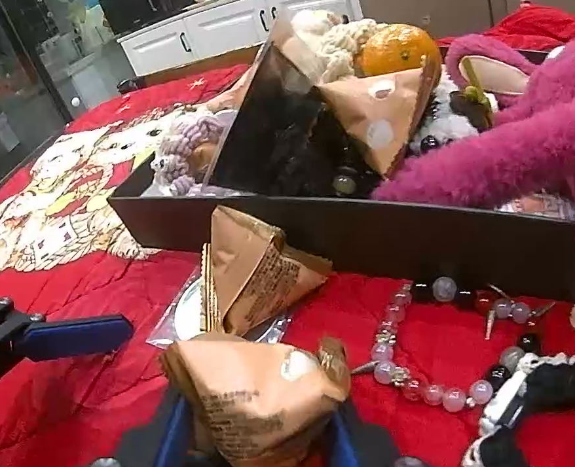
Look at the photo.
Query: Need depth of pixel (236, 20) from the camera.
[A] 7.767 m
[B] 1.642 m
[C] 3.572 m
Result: [B] 1.642 m
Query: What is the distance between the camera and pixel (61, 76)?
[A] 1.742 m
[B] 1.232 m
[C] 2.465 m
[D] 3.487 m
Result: [A] 1.742 m
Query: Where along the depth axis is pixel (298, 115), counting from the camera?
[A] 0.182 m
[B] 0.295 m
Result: [A] 0.182 m
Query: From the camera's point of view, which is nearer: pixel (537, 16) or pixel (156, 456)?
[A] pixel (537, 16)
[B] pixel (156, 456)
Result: [B] pixel (156, 456)
